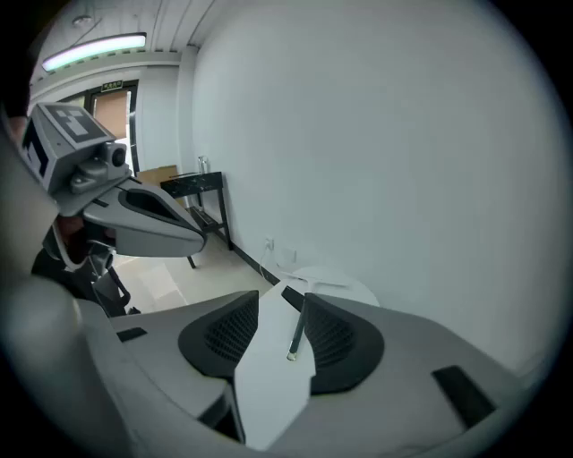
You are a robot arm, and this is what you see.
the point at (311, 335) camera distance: 86 millimeters
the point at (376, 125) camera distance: 342 millimeters
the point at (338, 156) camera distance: 475 millimeters
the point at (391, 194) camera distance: 396 millimeters
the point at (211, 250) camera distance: 1572 millimeters
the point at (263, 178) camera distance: 808 millimeters
